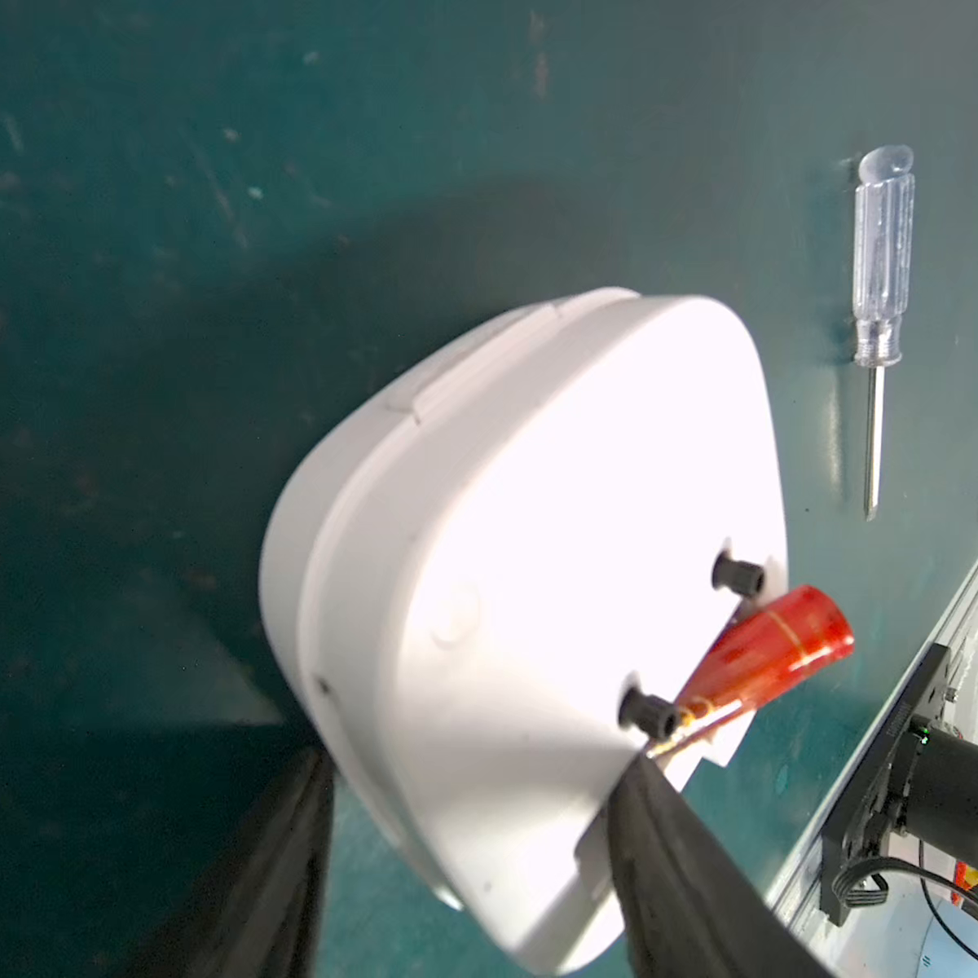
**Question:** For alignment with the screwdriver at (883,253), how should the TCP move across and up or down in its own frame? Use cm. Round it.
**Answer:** Move the gripper 15 cm right and 7 cm up.

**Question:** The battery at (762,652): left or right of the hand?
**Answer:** For the battery at (762,652), it's right.

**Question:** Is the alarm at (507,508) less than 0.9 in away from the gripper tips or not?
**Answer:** no

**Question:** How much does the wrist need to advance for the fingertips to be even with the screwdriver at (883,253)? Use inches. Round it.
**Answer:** 6 in ahead.

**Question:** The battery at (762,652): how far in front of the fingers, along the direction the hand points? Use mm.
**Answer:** 17 mm from the fingertips.

